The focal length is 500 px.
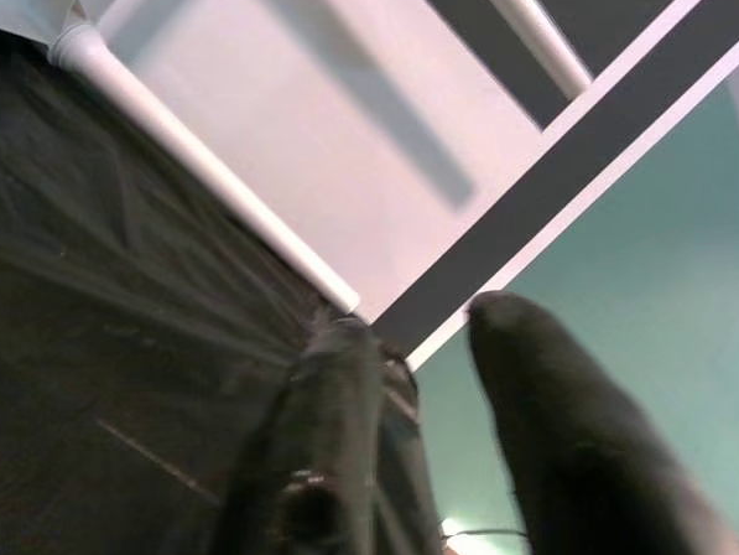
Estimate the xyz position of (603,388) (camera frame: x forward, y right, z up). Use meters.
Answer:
(0.064, 0.031, -0.014)

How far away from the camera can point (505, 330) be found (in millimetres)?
80

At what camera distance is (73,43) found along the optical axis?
47.2cm

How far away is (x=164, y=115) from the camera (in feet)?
1.691

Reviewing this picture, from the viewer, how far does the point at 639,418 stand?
6.2 centimetres

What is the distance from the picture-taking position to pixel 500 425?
0.240ft

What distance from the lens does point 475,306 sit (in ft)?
0.310

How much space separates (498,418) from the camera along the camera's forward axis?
2.91 inches

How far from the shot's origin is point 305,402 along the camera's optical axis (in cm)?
6.9

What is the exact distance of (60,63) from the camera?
1.562 feet
